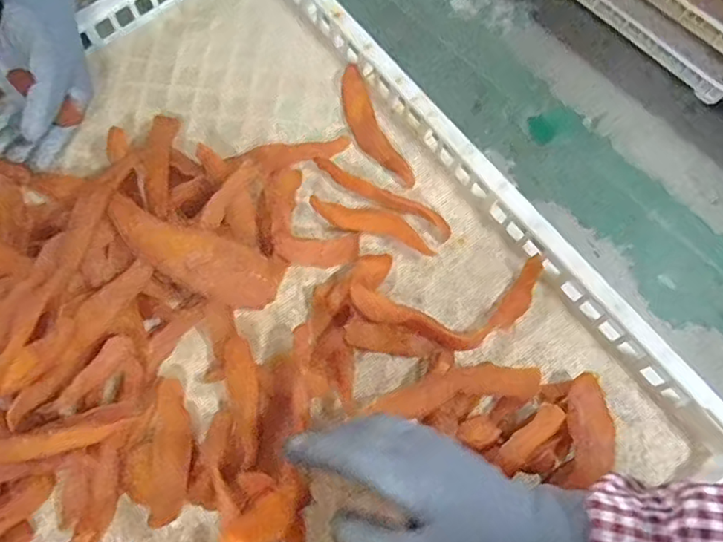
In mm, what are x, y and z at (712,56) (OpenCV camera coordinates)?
(712, -437, 1139)

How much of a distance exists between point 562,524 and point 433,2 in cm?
141.0

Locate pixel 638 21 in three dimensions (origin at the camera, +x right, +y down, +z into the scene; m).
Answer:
(0.593, -0.533, 1.205)

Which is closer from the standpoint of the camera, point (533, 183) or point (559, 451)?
point (559, 451)

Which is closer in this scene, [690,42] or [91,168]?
[91,168]

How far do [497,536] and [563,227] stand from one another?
46.16 inches

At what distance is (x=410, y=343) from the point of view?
469mm

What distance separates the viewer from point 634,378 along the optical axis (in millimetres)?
471

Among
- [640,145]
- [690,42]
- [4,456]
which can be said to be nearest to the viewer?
[4,456]

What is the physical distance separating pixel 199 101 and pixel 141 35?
8.7 centimetres

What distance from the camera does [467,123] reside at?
1424 millimetres

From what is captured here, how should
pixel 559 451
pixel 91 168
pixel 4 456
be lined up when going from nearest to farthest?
pixel 4 456
pixel 559 451
pixel 91 168

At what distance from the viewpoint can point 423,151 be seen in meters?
0.534

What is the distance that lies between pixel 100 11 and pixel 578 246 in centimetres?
115.5

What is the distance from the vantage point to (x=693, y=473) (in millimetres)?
445

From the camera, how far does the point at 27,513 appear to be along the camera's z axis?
426 millimetres

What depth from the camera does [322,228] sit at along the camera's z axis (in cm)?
51.2

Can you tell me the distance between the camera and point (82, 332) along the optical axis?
441 millimetres

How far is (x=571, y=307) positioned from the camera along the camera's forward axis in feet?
1.630

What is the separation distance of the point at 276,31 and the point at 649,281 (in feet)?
3.604

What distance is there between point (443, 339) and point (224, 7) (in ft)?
1.286

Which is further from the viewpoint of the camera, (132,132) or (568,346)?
(132,132)

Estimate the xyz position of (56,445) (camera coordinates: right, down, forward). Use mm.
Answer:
(-210, 121, 403)
